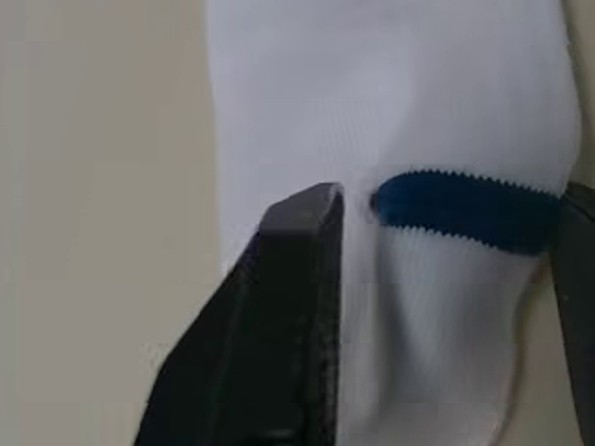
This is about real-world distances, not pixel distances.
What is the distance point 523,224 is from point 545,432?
0.026 m

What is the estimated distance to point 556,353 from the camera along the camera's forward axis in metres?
0.093

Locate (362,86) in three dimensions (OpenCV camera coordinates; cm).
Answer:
(1.1, -2.2, 11.7)

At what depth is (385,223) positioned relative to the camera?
100mm

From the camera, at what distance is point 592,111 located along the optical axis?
96mm

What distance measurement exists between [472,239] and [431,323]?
0.012 m

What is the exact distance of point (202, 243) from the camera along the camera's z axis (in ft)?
0.496

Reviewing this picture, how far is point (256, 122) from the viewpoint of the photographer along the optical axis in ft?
0.440

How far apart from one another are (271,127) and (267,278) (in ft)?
0.201

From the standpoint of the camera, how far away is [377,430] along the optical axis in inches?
4.01

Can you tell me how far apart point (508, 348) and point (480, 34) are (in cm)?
4.5

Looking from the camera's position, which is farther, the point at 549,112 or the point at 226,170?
the point at 226,170

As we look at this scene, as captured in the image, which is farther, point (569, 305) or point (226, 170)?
point (226, 170)

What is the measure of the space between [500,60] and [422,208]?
0.025 meters

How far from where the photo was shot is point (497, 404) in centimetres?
9.6

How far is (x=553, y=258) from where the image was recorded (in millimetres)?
94

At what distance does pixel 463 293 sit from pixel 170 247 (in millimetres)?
78

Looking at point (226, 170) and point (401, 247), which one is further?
point (226, 170)

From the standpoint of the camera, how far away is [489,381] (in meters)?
0.096

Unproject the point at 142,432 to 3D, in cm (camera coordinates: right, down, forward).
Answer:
(-1.3, 1.7, 6.6)

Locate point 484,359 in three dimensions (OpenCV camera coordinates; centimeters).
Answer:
(2.4, 1.7, 9.6)
